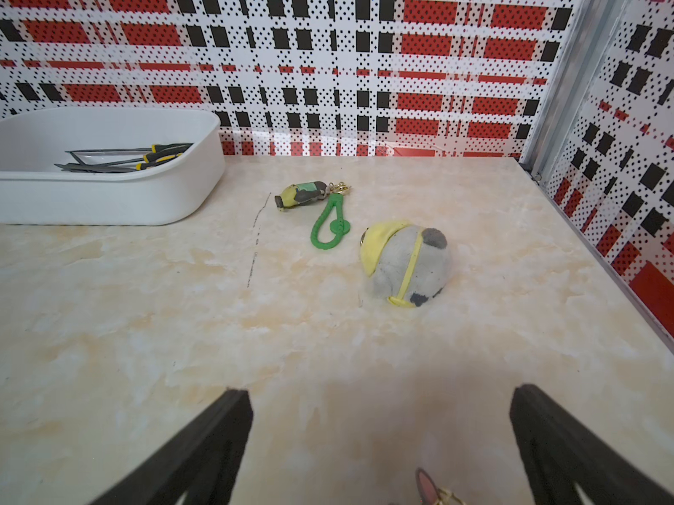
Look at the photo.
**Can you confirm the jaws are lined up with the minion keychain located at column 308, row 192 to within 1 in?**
No

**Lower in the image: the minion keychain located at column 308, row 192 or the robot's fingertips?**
The robot's fingertips

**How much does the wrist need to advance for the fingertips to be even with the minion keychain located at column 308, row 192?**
10.1 in

